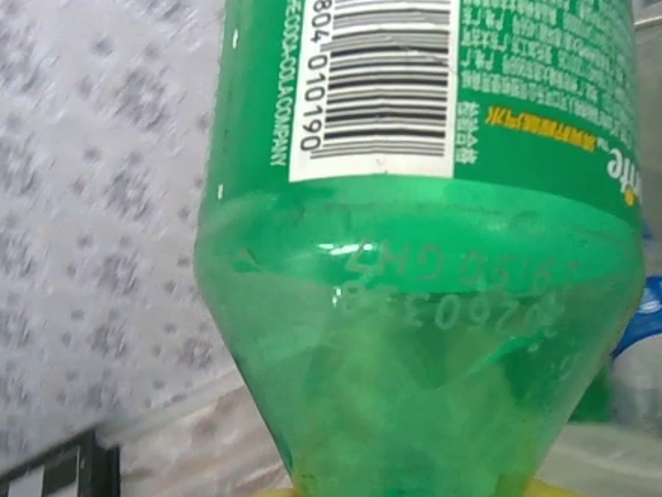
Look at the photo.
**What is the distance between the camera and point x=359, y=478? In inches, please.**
About 3 inches from the camera.

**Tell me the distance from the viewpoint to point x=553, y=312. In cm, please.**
I'd say 6 centimetres.

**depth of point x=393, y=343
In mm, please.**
Estimated at 62 millimetres.

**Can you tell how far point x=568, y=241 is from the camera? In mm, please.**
Roughly 63 millimetres from the viewpoint.

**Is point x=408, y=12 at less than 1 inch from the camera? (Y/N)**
N.

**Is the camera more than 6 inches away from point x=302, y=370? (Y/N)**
N.

